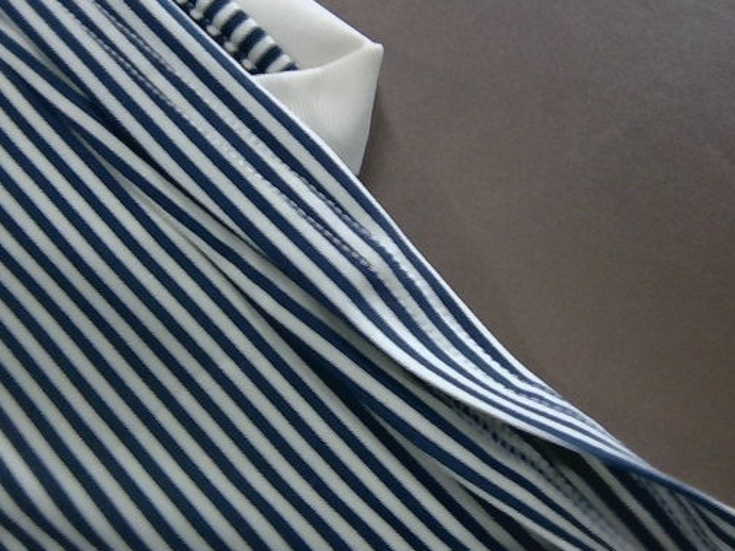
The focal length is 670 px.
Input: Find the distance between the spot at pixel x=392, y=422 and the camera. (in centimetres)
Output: About 15.8 centimetres
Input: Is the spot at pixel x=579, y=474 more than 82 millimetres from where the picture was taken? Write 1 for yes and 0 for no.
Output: 1
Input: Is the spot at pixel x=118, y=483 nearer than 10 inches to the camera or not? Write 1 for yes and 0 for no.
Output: 1
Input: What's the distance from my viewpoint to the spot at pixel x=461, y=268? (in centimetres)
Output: About 17.7 centimetres
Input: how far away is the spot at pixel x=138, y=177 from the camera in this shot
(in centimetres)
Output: About 16.8 centimetres
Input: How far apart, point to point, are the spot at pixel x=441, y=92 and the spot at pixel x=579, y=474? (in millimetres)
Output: About 107 millimetres
